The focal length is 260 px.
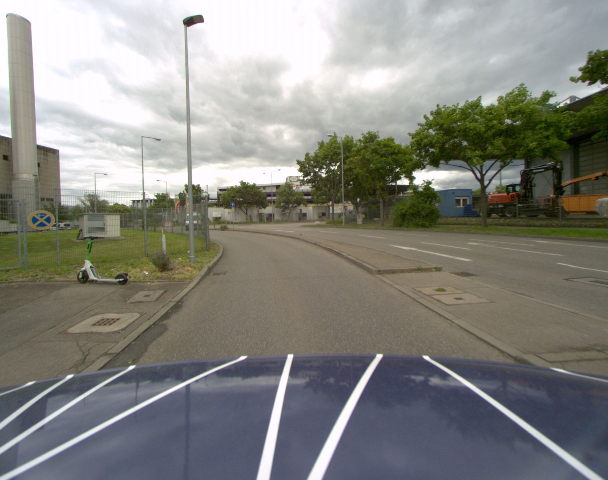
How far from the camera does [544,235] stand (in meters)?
14.8

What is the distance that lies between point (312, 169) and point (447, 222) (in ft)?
56.9

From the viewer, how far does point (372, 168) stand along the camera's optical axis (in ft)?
83.0

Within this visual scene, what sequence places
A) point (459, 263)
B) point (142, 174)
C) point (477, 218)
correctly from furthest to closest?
point (142, 174) > point (477, 218) > point (459, 263)

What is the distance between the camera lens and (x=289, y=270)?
845cm

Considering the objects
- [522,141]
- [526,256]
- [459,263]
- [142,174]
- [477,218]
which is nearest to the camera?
[459,263]

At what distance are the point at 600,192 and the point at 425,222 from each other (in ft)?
61.6

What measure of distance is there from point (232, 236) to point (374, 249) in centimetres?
1313

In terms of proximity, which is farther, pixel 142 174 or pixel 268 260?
pixel 142 174

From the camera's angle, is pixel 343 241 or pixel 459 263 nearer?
pixel 459 263

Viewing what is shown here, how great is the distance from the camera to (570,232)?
14.4m

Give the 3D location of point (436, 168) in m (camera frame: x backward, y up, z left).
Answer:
(-20.77, 5.66, -10.27)

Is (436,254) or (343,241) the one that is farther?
(343,241)

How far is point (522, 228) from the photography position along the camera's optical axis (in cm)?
1942

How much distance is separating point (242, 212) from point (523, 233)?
5933 cm

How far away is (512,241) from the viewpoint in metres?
14.1

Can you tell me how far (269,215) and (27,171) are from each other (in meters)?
75.6

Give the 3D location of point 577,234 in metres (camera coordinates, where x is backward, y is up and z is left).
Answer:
(-14.03, 0.35, -13.72)

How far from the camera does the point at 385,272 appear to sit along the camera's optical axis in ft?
22.6

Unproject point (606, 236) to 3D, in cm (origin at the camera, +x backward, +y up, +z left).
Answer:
(-1292, 18, -1391)

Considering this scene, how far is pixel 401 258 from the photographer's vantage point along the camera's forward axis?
989cm

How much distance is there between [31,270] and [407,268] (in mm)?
11316

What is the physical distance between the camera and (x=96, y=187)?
50.6m
